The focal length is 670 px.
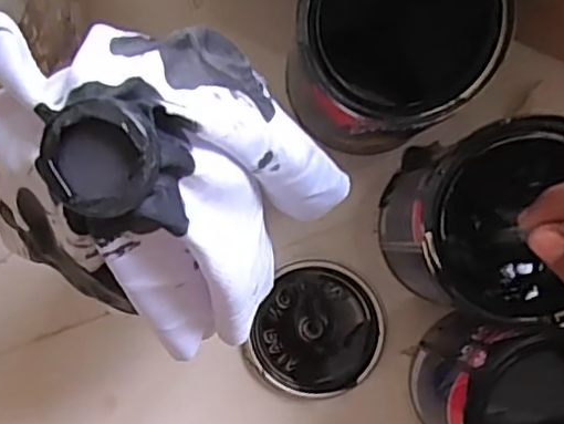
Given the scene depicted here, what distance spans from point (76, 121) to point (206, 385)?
0.342 m

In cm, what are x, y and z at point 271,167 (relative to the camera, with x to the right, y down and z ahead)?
(-0.5, -1.5, 24.2)

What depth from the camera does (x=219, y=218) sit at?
0.220 metres

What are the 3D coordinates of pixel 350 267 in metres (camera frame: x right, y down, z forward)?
(0.047, 0.041, 0.485)

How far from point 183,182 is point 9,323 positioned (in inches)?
13.55

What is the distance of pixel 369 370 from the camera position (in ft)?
1.574

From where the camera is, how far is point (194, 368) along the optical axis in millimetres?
479

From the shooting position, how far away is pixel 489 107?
49.3cm

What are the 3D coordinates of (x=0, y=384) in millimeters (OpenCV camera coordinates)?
(-220, 134, 486)

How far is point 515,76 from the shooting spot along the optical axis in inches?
19.32

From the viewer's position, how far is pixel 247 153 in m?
0.223

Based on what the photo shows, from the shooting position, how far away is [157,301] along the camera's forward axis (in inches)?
9.18

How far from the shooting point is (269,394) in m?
0.477

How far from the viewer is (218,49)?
0.258 m

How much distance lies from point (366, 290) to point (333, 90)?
16.8 centimetres
